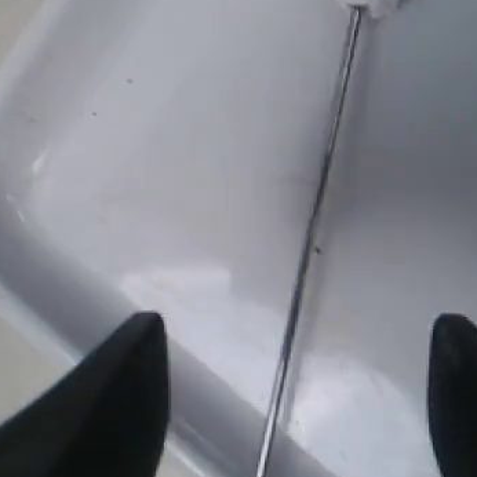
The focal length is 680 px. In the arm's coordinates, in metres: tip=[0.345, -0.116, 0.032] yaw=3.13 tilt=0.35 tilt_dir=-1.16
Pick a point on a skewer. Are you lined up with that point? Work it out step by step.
Skewer: pixel (309, 254)
Going straight down, the gripper lands at: (325, 307)
Gap right in the image ≈ -0.004 m
Gap up in the image ≈ 0.012 m
Image right, in the arm's axes = (cos(yaw), sin(yaw)) = (cos(3.13), sin(3.13)) = (-1.000, 0.012)
Image up, in the arm's axes = (-sin(yaw), cos(yaw)) = (-0.012, -1.000)
Move = gap right × image right + gap up × image up = -0.004 × (-1.000, 0.012) + 0.012 × (-0.012, -1.000) = (0.004, -0.012) m
New position = tip + move = (0.345, -0.116) + (0.004, -0.012) = (0.349, -0.128) m
Distance to move = √(0.004² + (-0.012)²) = 0.013 m
Lined up (within 0.02 m)? 0.013 < 0.02, so yes
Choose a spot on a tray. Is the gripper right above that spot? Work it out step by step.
Tray: pixel (7, 254)
Going straight down, the gripper lands at: (325, 307)
Gap right in the image ≈ -0.078 m
Gap up in the image ≈ 0.011 m
Image right, in the arm's axes = (cos(yaw), sin(yaw)) = (cos(3.13), sin(3.13)) = (-1.000, 0.012)
Image up, in the arm's axes = (-sin(yaw), cos(yaw)) = (-0.012, -1.000)
Move = gap right × image right + gap up × image up = -0.078 × (-1.000, 0.012) + 0.011 × (-0.012, -1.000) = (0.078, -0.012) m
New position = tip + move = (0.345, -0.116) + (0.078, -0.012) = (0.423, -0.128) m
Distance to move = √(0.078² + (-0.012)²) = 0.079 m
Lined up (within 0.02 m)? 0.079 ≥ 0.02, so no
